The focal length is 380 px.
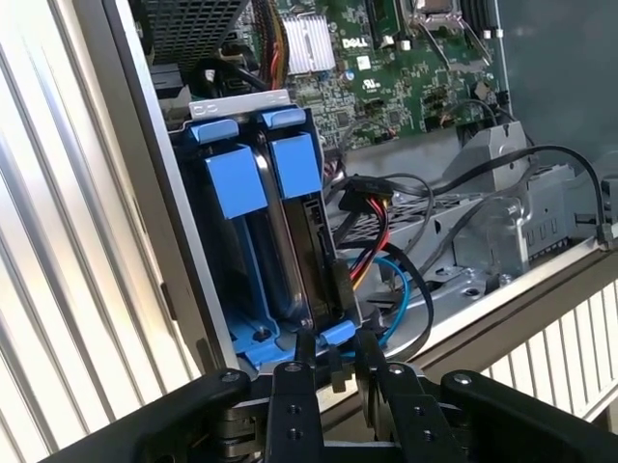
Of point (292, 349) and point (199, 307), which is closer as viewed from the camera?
point (199, 307)

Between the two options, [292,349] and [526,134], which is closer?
[292,349]

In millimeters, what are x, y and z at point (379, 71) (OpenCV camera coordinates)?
(65, -154, 355)

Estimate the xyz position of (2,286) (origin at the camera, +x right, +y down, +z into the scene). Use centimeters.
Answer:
(-21.2, 3.5, 26.0)

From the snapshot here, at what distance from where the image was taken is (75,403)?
0.284 meters

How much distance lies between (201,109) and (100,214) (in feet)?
0.578

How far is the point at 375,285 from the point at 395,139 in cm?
16.8

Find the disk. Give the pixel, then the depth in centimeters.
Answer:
(315, 256), 18.4 centimeters

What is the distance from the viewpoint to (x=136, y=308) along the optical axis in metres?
0.299

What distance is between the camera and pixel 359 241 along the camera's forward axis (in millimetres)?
258

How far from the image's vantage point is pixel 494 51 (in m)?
0.423

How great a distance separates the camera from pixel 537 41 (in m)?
0.390

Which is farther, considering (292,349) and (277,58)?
(277,58)

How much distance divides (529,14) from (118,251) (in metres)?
0.454

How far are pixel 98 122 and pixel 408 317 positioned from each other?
25.6cm

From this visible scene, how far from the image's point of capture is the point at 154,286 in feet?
0.992

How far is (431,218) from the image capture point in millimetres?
289

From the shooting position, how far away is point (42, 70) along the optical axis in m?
0.262
